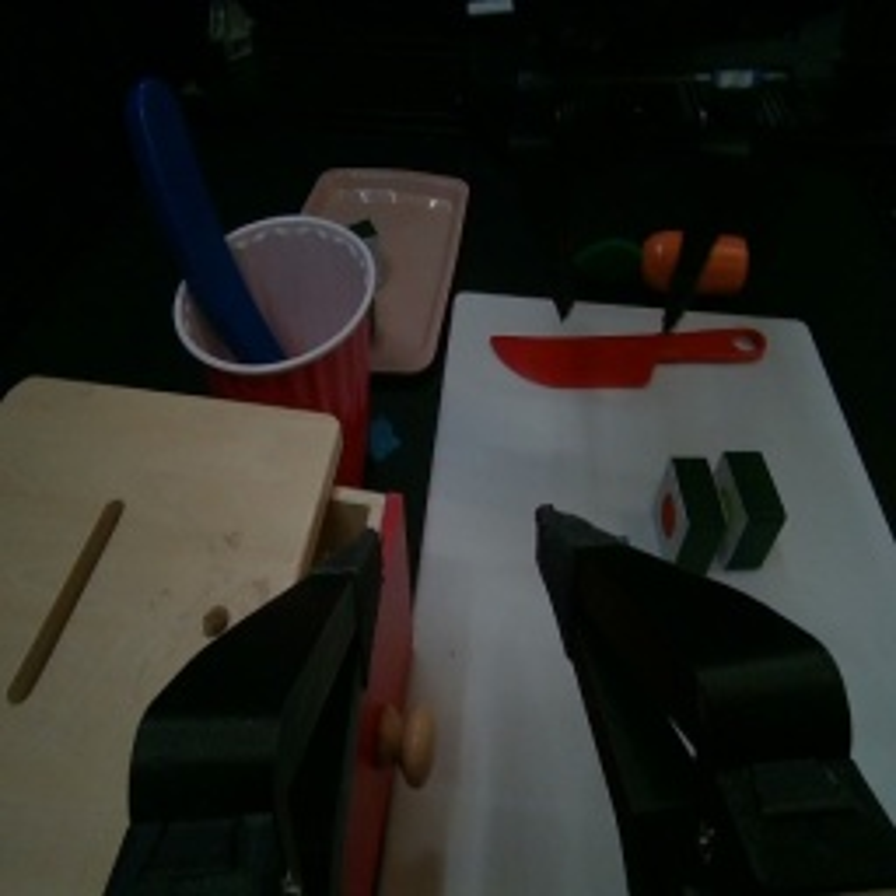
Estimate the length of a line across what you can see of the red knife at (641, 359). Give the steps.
Real size: about 17.6 cm
Opposite edges: (509, 364), (761, 355)
Size in pixels = sqrt((761 - 509)^2 + (364 - 355)^2) = 252 px
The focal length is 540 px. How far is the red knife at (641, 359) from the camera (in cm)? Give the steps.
Depth = focal length * real size / size in pixels = 540 * 17.6 / 252 = 37.7 cm
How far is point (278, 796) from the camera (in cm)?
7.0
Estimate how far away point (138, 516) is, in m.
0.188
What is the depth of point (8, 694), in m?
0.156
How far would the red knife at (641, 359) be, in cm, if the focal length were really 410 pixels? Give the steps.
Depth = focal length * real size / size in pixels = 410 * 17.6 / 252 = 28.6 cm
